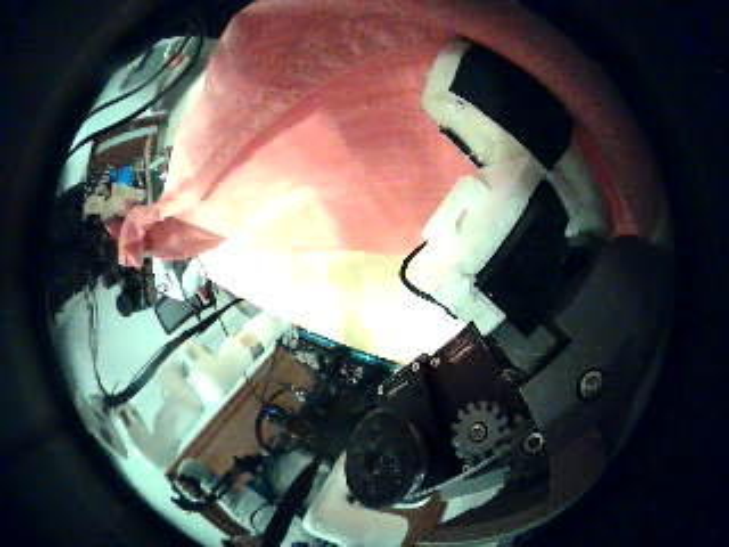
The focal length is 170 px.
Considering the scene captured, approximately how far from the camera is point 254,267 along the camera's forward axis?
0.388m

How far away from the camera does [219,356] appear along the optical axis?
313 mm

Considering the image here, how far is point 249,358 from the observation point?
0.364 meters

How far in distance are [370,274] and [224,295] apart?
8.360 ft

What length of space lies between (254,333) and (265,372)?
1.542m

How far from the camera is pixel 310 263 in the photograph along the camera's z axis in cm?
31.0

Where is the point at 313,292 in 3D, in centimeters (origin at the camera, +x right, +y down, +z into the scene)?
(-9.3, 4.9, 34.2)

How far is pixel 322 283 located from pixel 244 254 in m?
0.233

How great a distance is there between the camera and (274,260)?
34.6 centimetres

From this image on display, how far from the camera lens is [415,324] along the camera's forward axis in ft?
0.928

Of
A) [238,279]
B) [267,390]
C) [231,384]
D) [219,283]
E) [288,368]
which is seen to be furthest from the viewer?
[288,368]

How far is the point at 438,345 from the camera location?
0.283m

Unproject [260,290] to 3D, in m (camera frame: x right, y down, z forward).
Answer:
(-0.261, 0.058, 0.419)

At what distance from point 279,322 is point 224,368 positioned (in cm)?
20.0

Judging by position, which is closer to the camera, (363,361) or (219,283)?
(363,361)

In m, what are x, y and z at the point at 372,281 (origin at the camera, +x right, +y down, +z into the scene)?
(0.022, 0.021, 0.279)

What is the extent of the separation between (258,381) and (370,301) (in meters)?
1.832

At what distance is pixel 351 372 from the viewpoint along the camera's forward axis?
0.526 metres

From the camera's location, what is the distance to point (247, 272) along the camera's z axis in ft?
1.348

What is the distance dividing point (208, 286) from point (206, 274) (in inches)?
44.50

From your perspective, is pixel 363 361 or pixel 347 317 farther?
pixel 363 361

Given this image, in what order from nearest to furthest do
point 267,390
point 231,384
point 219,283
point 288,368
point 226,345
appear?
point 231,384, point 226,345, point 219,283, point 267,390, point 288,368

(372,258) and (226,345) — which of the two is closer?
(372,258)
